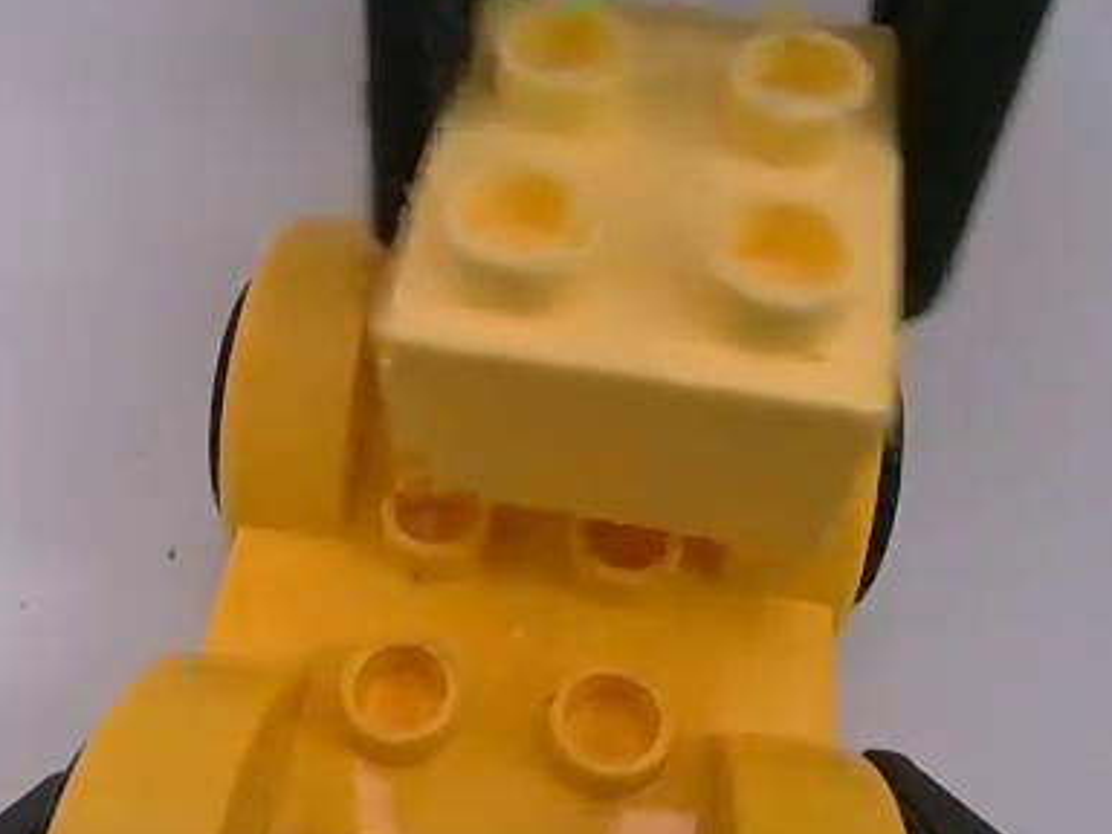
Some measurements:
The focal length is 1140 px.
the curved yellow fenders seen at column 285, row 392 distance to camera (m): 0.095
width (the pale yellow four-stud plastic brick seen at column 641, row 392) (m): 0.033
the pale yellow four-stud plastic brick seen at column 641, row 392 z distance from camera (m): 0.073
